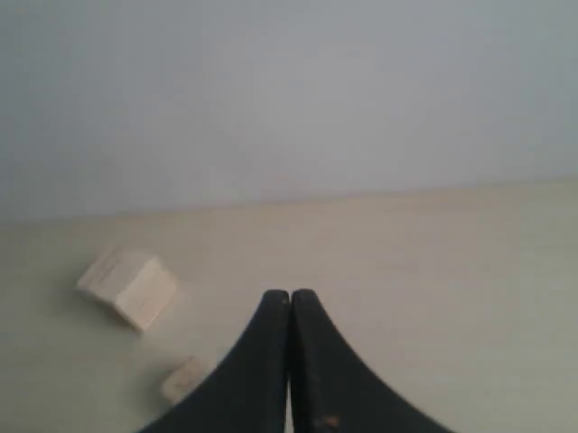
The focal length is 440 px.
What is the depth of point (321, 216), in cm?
65.6
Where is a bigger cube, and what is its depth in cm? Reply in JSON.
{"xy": [129, 287], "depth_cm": 54.3}
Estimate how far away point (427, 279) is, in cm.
53.9
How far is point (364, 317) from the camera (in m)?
0.53
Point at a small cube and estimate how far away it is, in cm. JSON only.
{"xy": [182, 380], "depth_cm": 47.5}
